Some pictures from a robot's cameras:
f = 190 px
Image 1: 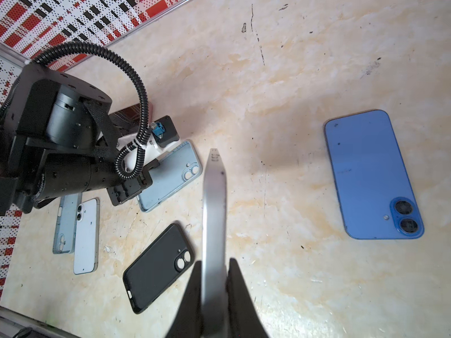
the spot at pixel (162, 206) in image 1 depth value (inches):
13.9
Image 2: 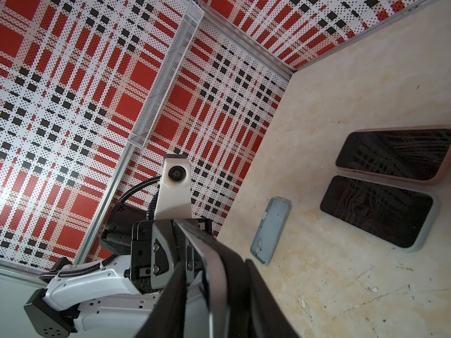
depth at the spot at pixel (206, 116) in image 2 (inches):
28.3
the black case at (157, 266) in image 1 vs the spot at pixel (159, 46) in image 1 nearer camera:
black case at (157, 266) in image 1
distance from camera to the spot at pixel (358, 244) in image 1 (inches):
9.4
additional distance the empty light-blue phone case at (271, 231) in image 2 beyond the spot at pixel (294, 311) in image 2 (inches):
5.0
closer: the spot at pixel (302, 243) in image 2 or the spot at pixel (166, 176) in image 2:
spot at pixel (166, 176) in image 2
